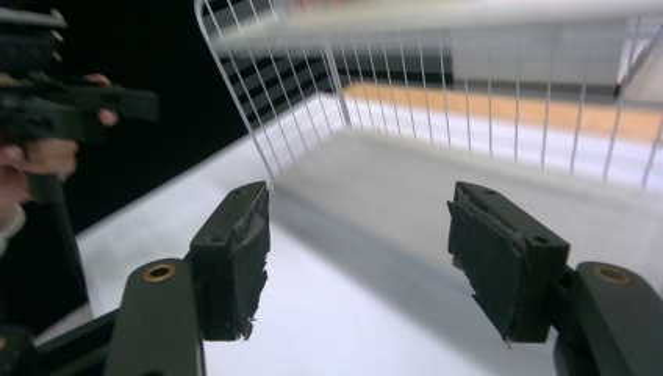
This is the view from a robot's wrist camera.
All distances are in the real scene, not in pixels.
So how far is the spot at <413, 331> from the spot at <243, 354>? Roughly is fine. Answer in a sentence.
The real-world distance between the spot at <413, 331> and the spot at <243, 354> is approximately 142 millimetres.
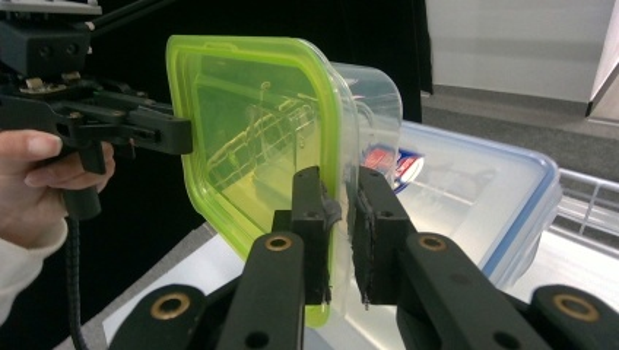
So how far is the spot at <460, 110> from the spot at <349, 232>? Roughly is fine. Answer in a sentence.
The real-world distance between the spot at <460, 110> and the spot at <349, 232> is approximately 1868 millimetres.
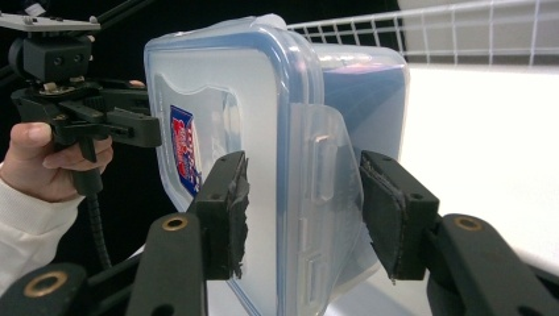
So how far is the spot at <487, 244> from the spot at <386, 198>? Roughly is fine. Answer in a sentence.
The real-world distance between the spot at <487, 244> and the spot at <386, 198> is approximately 27 millimetres.
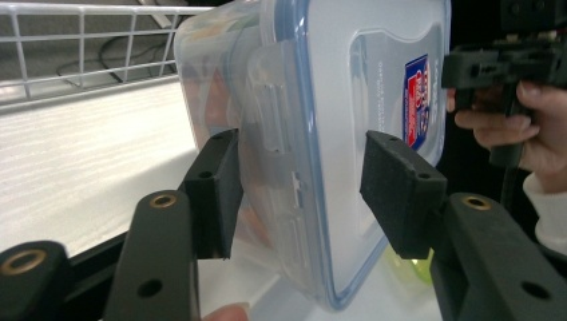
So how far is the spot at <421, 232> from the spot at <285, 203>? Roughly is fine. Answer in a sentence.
The real-world distance between the spot at <421, 232> and the spot at <285, 203> is approximately 52 millimetres.
